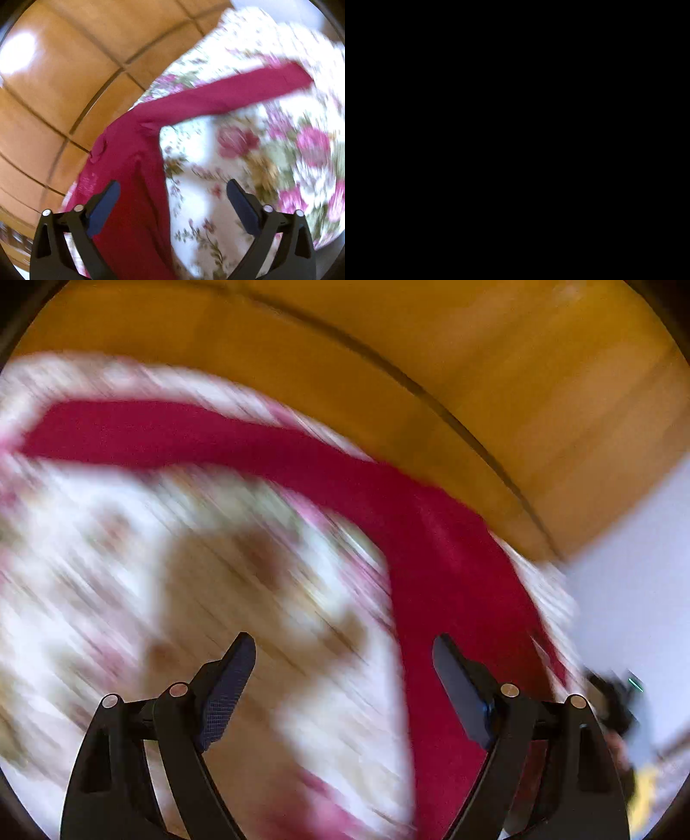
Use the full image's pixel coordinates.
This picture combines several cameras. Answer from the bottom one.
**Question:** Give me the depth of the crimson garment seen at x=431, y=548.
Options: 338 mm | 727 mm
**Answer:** 338 mm

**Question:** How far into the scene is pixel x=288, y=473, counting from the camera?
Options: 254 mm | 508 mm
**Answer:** 254 mm

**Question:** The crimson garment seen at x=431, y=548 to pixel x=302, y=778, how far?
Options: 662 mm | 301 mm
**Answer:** 301 mm

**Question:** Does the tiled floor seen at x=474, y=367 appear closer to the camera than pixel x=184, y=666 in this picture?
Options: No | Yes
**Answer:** No

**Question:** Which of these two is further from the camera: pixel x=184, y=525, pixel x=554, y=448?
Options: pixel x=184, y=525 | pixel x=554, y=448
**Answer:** pixel x=554, y=448

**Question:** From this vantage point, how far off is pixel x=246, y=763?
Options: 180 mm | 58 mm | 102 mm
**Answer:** 102 mm

